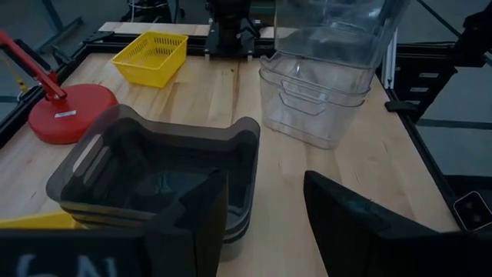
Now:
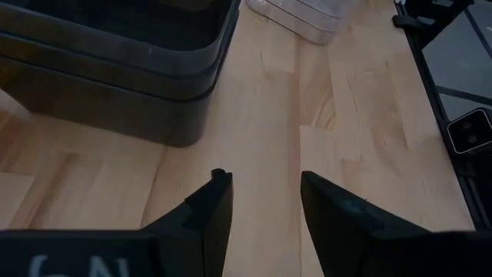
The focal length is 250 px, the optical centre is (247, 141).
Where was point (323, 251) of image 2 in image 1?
on the gripper
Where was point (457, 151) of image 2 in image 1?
[467, 228]
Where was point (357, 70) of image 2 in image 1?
[362, 161]
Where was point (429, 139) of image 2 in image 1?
[440, 215]
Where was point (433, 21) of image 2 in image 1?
[427, 88]
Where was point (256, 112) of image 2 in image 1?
[282, 219]
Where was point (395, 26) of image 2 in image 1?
[388, 111]
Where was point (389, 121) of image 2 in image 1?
[398, 205]
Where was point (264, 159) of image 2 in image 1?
[294, 262]
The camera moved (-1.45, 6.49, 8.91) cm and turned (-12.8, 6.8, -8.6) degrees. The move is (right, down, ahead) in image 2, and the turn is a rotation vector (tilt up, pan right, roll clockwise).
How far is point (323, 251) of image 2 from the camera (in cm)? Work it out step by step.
In image 1: it moves with the camera, so can't triangulate
Depth ≈ 8.3 cm
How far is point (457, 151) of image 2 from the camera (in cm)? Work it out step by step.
In image 1: (467, 228)
Lens distortion: small
Without the rotation = (467, 228) rotated by (12.8, -6.8, 8.6) degrees = (400, 190)
Parallax in x = 400 - 457 = -57 px
Pixels from centre = 400 - 247 = 153 px
Depth = (focal length × move right - pixels from centre × move ahead) / parallax = (250 × (-1.45) - 153 × 8.91) / (-57) = (-362.5 - 1363.23) / (-57) = -1725.73 / (-57) = 30.3 cm
